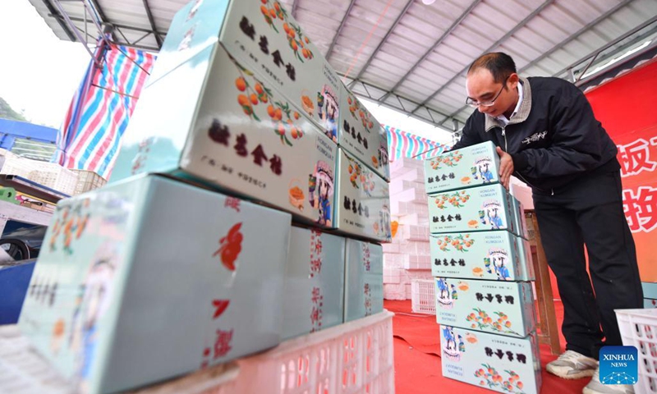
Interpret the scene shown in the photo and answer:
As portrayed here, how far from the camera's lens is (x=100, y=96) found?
2.92m

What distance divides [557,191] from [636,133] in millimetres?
2008

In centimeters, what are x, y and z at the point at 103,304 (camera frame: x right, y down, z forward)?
(-23, 11, 29)

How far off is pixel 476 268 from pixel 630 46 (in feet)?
17.4

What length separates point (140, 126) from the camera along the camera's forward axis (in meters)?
0.48

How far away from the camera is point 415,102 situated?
621 centimetres

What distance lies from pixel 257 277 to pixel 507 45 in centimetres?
542

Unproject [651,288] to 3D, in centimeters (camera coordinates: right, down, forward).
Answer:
(204, 58, 176)

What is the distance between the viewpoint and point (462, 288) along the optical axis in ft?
3.94

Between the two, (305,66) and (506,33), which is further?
(506,33)

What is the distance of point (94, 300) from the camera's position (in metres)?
0.30

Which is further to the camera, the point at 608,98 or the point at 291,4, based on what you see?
the point at 291,4

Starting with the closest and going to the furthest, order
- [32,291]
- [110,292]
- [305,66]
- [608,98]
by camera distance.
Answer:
1. [110,292]
2. [32,291]
3. [305,66]
4. [608,98]

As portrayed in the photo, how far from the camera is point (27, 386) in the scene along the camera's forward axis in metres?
0.28

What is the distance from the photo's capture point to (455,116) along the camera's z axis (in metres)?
6.54

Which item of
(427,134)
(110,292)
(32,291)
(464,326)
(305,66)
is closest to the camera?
(110,292)

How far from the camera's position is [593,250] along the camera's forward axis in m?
1.05

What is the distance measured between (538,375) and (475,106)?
3.64 feet

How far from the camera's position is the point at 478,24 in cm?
403

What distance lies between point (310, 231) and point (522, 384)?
3.39ft

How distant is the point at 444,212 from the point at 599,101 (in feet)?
8.52

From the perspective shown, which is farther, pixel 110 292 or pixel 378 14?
pixel 378 14

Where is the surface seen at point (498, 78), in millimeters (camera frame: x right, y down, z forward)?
(679, -475, 1118)
